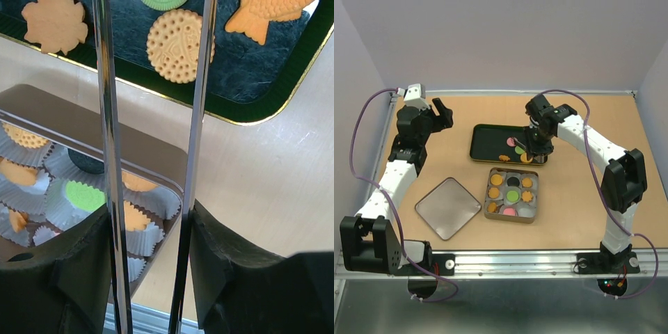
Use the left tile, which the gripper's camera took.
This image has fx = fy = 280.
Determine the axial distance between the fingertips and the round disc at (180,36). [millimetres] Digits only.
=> 107
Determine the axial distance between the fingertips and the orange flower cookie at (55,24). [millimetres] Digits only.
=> 117
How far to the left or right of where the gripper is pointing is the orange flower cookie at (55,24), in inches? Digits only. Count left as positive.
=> +2.7
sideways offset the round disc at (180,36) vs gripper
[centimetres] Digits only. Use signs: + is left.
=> -1.8
